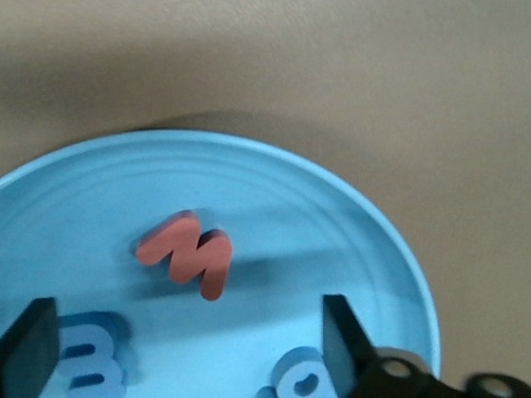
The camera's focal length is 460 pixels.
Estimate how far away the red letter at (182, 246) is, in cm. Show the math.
Actual size: about 3.3 cm
Endpoints: (153, 229), (228, 273)
Size in pixels = sqrt((228 - 153)^2 + (273 - 229)^2) = 87 px
Distance from the camera = focal length * actual size / size in pixels = 460 * 3.3 / 87 = 17.4 cm
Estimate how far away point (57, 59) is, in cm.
15.9
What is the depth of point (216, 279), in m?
0.175
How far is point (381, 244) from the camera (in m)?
0.166
